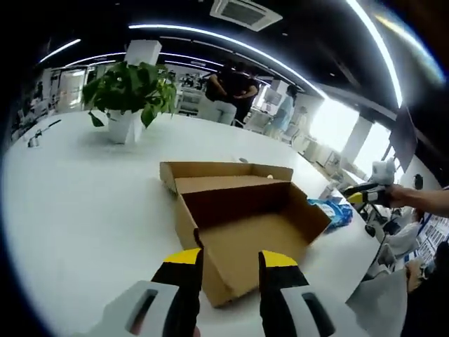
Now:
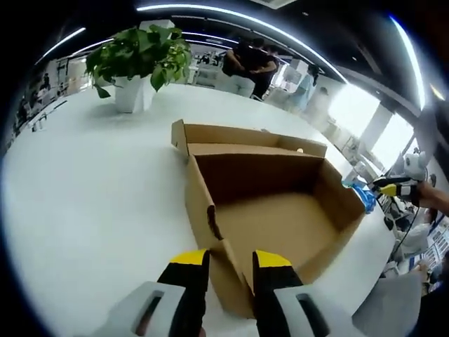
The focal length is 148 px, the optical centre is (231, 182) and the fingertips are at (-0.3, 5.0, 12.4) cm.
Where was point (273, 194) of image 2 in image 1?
[247, 217]
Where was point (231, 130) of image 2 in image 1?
[212, 165]
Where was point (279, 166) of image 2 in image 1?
[251, 194]
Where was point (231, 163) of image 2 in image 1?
[211, 195]
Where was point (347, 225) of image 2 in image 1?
[314, 238]
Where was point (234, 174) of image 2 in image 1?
[213, 204]
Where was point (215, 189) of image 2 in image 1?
[200, 217]
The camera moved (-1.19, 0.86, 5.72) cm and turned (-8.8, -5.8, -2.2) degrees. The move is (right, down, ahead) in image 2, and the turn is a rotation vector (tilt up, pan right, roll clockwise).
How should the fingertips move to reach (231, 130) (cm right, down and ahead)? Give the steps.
Same point in image 1: (212, 165)
Lens distortion: too large to triangulate
Estimated depth ≈ 31.0 cm
Right of the camera ≈ 0.0 cm
Down from the camera ≈ -11.2 cm
Offset = (right, down, depth) − fingertips = (0.0, -11.2, 31.0) − (-0.3, 5.0, 12.4) = (0.3, -16.2, 18.6) cm
If I closed now, would that point be between the fingertips? no
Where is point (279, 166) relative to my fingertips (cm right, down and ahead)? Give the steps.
Same point in image 1: (251, 194)
Lens distortion: too large to triangulate
Estimated depth ≈ 23.3 cm
Right of the camera ≈ 8.0 cm
Down from the camera ≈ -2.5 cm
Offset = (right, down, depth) − fingertips = (8.0, -2.5, 23.3) − (-0.3, 5.0, 12.4) = (8.3, -7.5, 10.9) cm
If I closed now, would that point be between the fingertips? no
